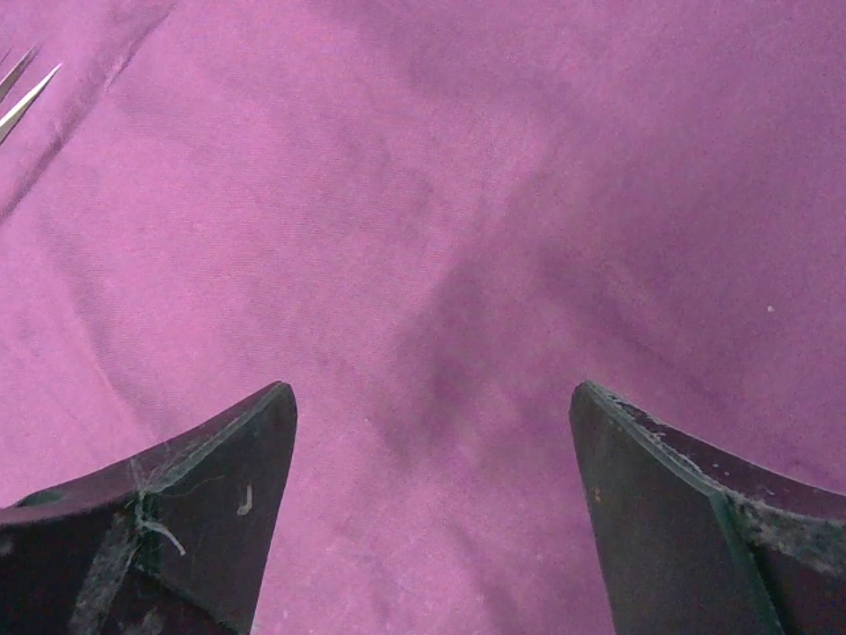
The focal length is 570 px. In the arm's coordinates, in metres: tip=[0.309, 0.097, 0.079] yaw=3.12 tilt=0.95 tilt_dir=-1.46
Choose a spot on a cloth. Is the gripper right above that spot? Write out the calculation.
Cloth: at (427, 208)
Where the gripper would land: (468, 382)
Error right in the image ≈ -0.015 m
Error up in the image ≈ 0.069 m
Image right, in the arm's axes = (cos(yaw), sin(yaw)) = (cos(3.12), sin(3.12)) = (-1.000, 0.022)
Image up, in the arm's axes = (-sin(yaw), cos(yaw)) = (-0.022, -1.000)
Move = error right × image right + error up × image up = -0.015 × (-1.000, 0.022) + 0.069 × (-0.022, -1.000) = (0.013, -0.069) m
New position = tip + move = (0.309, 0.097) + (0.013, -0.069) = (0.322, 0.028) m
Distance to move = √(0.013² + (-0.069)²) = 0.070 m
Lined up (within 0.02 m)? 0.070 ≥ 0.02, so no
